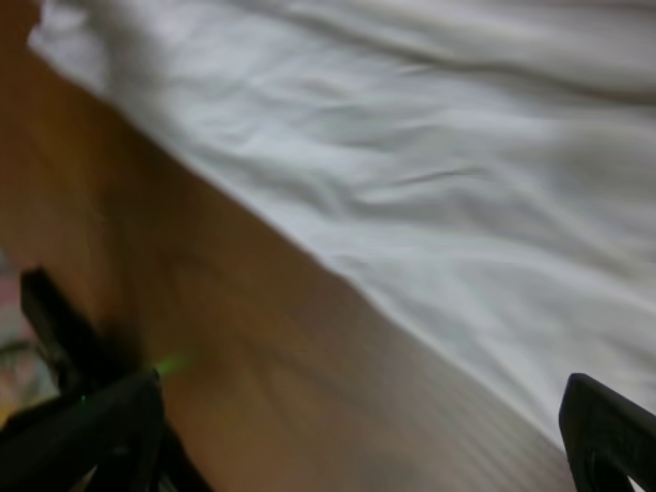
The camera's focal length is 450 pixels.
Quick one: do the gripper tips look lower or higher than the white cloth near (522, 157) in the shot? The gripper tips are lower in the shot.
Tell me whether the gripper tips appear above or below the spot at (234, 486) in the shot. In the shot, the gripper tips are above the spot at (234, 486).
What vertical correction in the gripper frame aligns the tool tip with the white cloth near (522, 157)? You'd move 3.5 centimeters up.
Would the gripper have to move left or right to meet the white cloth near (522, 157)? Right for the white cloth near (522, 157).
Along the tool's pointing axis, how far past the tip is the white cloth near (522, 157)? 7.7 centimeters forward.
